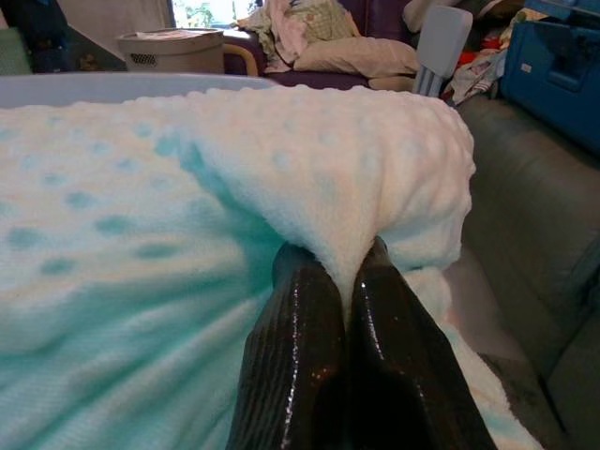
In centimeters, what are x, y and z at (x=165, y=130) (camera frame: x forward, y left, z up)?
(14.9, 5.4, 3.7)

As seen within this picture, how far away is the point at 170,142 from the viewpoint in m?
0.137

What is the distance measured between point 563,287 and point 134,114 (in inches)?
25.89

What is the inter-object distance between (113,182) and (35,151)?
6.0cm

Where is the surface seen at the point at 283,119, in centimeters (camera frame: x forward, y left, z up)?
(13.7, 0.7, 3.8)

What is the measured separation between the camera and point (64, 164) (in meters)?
0.138

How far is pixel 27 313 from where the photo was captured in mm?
81

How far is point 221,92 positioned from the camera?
0.183 m

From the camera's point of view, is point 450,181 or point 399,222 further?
point 450,181

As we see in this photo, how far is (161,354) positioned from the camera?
3.38 inches

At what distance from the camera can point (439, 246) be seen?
0.129m

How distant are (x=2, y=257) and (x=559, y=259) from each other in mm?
705

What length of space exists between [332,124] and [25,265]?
9.8 cm

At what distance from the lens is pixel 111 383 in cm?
8.0

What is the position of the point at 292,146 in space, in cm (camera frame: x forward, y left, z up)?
(11.1, 0.3, 2.3)

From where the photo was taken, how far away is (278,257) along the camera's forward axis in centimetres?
9.3

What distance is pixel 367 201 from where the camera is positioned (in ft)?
0.306

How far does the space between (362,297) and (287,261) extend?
22 mm

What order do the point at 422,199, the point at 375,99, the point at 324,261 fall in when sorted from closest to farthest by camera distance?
the point at 324,261 < the point at 422,199 < the point at 375,99

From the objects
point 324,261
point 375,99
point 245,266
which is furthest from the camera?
point 375,99

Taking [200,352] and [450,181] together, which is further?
[450,181]

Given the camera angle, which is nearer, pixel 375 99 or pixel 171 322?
pixel 171 322

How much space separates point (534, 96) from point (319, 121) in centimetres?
91.3
